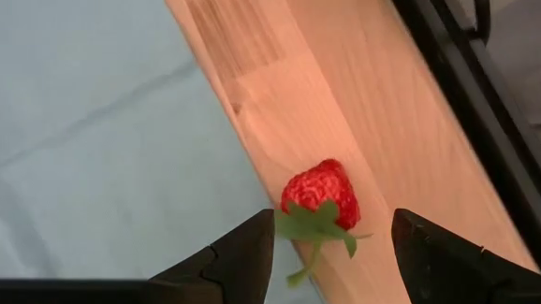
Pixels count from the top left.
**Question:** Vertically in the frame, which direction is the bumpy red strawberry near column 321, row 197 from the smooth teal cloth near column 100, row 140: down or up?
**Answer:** down

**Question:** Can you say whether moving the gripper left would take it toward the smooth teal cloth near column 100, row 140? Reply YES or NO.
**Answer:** YES

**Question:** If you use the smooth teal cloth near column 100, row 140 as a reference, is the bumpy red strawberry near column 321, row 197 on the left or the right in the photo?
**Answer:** right

